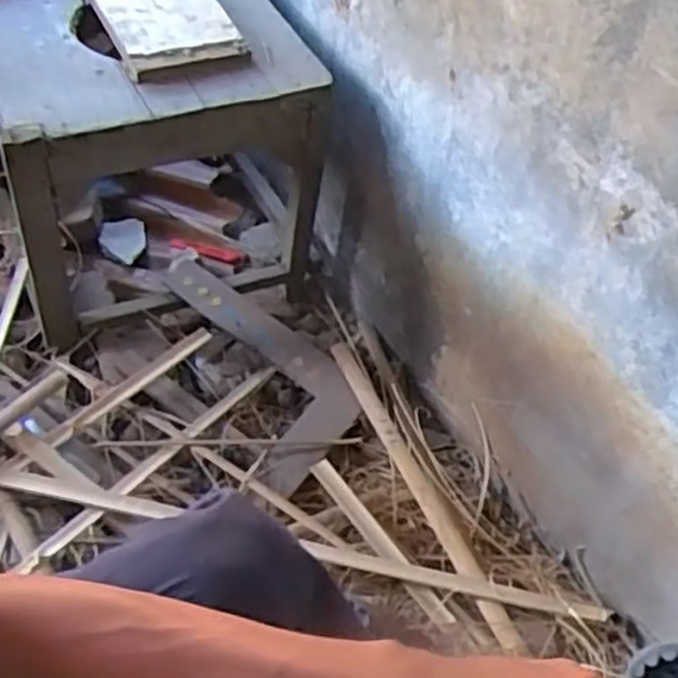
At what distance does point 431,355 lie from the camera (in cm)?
121.7

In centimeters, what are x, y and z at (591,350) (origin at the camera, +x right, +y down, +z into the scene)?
(26.9, 1.2, 89.1)

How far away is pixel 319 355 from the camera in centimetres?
125.1

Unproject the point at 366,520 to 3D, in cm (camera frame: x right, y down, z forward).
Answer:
(3.6, 23.7, 109.4)

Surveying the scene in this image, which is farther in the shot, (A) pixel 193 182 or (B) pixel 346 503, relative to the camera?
(A) pixel 193 182

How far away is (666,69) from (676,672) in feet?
1.94

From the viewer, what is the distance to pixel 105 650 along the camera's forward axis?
43.4 cm

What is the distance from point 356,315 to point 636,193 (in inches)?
26.60

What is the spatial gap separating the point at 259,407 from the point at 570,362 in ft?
1.57

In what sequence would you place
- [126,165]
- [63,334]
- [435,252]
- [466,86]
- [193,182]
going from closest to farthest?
[466,86] → [126,165] → [435,252] → [63,334] → [193,182]

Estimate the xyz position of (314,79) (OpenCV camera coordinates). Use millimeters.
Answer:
(-31, -332, 1058)

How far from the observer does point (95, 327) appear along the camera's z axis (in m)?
1.28

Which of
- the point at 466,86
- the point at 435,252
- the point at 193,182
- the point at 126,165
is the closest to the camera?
the point at 466,86

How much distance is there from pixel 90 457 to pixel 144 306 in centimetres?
28.0

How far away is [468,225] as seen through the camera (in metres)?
1.01

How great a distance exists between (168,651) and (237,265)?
3.345 feet

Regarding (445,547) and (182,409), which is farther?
(182,409)

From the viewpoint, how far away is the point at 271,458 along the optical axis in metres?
1.15

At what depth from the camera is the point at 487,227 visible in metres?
0.97

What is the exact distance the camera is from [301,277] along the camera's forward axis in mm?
1400

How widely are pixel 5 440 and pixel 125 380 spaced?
0.18m

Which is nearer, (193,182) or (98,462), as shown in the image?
(98,462)

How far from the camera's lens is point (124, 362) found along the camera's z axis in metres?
1.24
